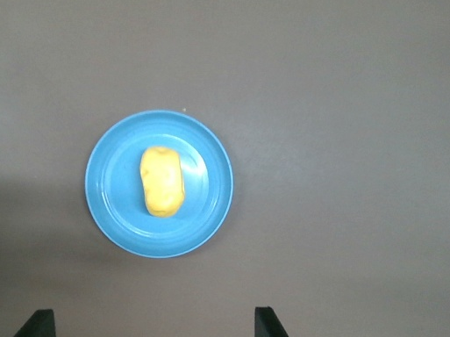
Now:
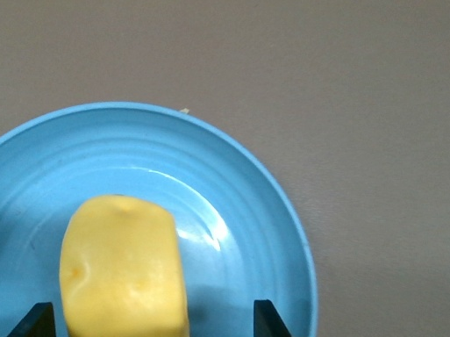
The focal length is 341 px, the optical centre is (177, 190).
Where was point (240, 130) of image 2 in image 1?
[208, 117]
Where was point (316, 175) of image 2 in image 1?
[240, 136]
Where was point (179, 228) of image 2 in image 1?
[181, 158]
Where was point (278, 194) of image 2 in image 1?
[219, 145]
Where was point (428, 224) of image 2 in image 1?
[289, 157]
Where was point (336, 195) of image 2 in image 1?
[249, 145]
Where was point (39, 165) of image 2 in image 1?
[127, 134]
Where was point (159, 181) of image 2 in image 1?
[173, 140]
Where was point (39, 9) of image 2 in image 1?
[121, 64]
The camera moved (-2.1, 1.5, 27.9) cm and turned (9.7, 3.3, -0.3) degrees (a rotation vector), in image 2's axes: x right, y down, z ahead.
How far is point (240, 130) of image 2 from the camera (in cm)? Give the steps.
Same point in image 1: (208, 117)
Lens distortion: small
Without the rotation = (208, 117) rotated by (-9.7, -3.3, 0.3) degrees = (188, 176)
Disparity in x = 188 - 240 = -52 px
Pixels from centre = 188 - 177 = 11 px
Depth = (focal length · move right - pixels from centre · move ahead) / disparity = (341 · (-2.1) - 11 · 27.9) / (-52) = (-716.1 - 306.9) / (-52) = -1023 / (-52) = 19.7 cm
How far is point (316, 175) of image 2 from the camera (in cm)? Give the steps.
Same point in image 1: (240, 136)
Lens distortion: small
Without the rotation = (240, 136) rotated by (-9.7, -3.3, 0.3) degrees = (219, 195)
Disparity in x = 219 - 316 = -97 px
Pixels from centre = 219 - 177 = 42 px
Depth = (focal length · move right - pixels from centre · move ahead) / disparity = (341 · (-2.1) - 42 · 27.9) / (-97) = (-716.1 - 1171.8) / (-97) = -1887.9 / (-97) = 19.5 cm
